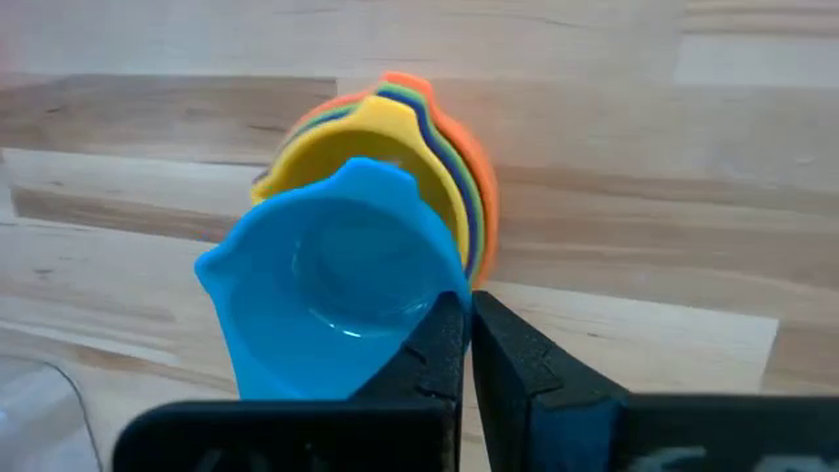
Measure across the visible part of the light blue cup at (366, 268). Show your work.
Physical span ≈ 6.6 cm
Opposite edges: (225, 338), (447, 229)
Span in pixels = √((447 - 225)² + (338 - 229)²) = 247 px
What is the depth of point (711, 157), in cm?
16.3
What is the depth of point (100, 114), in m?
0.235
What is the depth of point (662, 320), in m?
0.184
